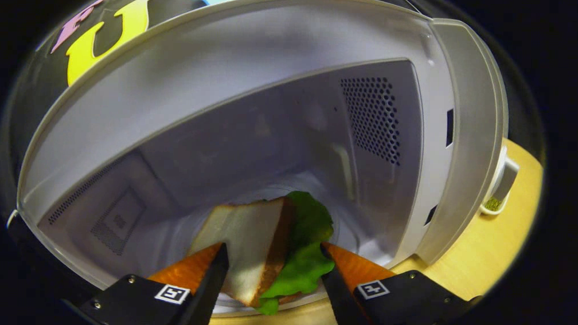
### Would point (421, 192) be more than 60 millimetres from the camera in this shot? (Y/N)
Y

### Is point (405, 192) more remote from the camera than point (418, 137)? (Y/N)
Y

### What's the range from the camera to point (291, 289)? (in millimetres) Roughly is fine. Number only.
91

### Please tell me the depth of point (292, 275) as seen from the camera. (in millimetres) Roughly is fine. Number only.
98

### How much distance separates the camera from point (203, 272)? (in millimetres) Roughly is fine. Number only.
77

### Report the depth value at point (239, 262). (in millimetres) Roughly is fine. Number only.
110

